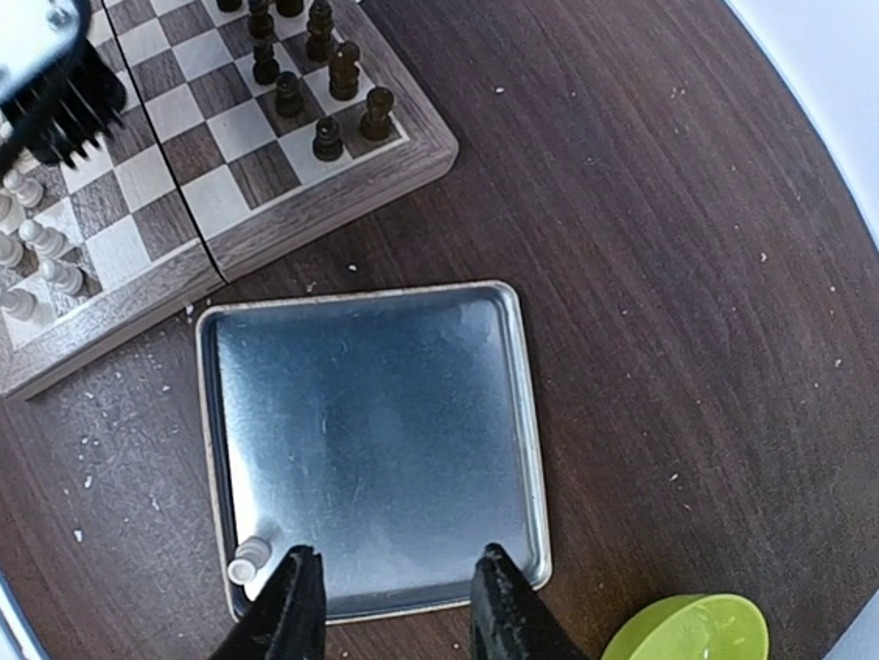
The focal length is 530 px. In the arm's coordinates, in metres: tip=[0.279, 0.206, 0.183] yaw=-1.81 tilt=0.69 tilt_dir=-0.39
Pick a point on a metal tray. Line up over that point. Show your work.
Metal tray: at (369, 421)
Going straight down, the gripper lands at: (355, 481)
Gap right in the image ≈ 0.007 m
Gap up in the image ≈ 0.031 m
Image right, in the arm's axes = (cos(yaw), sin(yaw)) = (cos(-1.81), sin(-1.81)) = (-0.237, -0.972)
Image up, in the arm's axes = (-sin(yaw), cos(yaw)) = (0.972, -0.237)
Move = gap right × image right + gap up × image up = 0.007 × (-0.237, -0.972) + 0.031 × (0.972, -0.237) = (0.028, -0.014) m
Target = tip + move = (0.279, 0.206) + (0.028, -0.014) = (0.307, 0.192) m
Length of the move = √(0.028² + (-0.014)²) = 0.031 m
Lined up before moving (within 0.02 m)? 0.031 ≥ 0.02, so no
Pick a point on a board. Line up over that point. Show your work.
Board: at (210, 187)
Going straight down, the gripper lands at: (355, 481)
Gap right in the image ≈ -0.077 m
Gap up in the image ≈ 0.146 m
Image right, in the arm's axes = (cos(yaw), sin(yaw)) = (cos(-1.81), sin(-1.81)) = (-0.237, -0.972)
Image up, in the arm's axes = (-sin(yaw), cos(yaw)) = (0.972, -0.237)
Move = gap right × image right + gap up × image up = -0.077 × (-0.237, -0.972) + 0.146 × (0.972, -0.237) = (0.160, 0.040) m
Target = tip + move = (0.279, 0.206) + (0.160, 0.040) = (0.439, 0.246) m
Length of the move = √(0.160² + 0.040²) = 0.165 m
Lined up before moving (within 0.02 m)? 0.165 ≥ 0.02, so no
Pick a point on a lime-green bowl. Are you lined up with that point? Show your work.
Lime-green bowl: at (683, 628)
Going straight down, the gripper lands at: (355, 481)
Gap right in the image ≈ 0.193 m
Gap up in the image ≈ -0.110 m
Image right, in the arm's axes = (cos(yaw), sin(yaw)) = (cos(-1.81), sin(-1.81)) = (-0.237, -0.972)
Image up, in the arm's axes = (-sin(yaw), cos(yaw)) = (0.972, -0.237)
Move = gap right × image right + gap up × image up = 0.193 × (-0.237, -0.972) + (-0.110) × (0.972, -0.237) = (-0.153, -0.162) m
Target = tip + move = (0.279, 0.206) + (-0.153, -0.162) = (0.126, 0.044) m
Length of the move = √((-0.153)² + (-0.162)²) = 0.223 m
Lined up (within 0.02 m)? 0.223 ≥ 0.02, so no
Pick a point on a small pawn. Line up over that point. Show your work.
Small pawn: at (61, 274)
Going straight down, the gripper lands at: (355, 481)
Gap right in the image ≈ -0.148 m
Gap up in the image ≈ 0.095 m
Image right, in the arm's axes = (cos(yaw), sin(yaw)) = (cos(-1.81), sin(-1.81)) = (-0.237, -0.972)
Image up, in the arm's axes = (-sin(yaw), cos(yaw)) = (0.972, -0.237)
Move = gap right × image right + gap up × image up = -0.148 × (-0.237, -0.972) + 0.095 × (0.972, -0.237) = (0.127, 0.121) m
Target = tip + move = (0.279, 0.206) + (0.127, 0.121) = (0.406, 0.327) m
Length of the move = √(0.127² + 0.121²) = 0.175 m
Lined up before moving (within 0.02 m)? 0.175 ≥ 0.02, so no
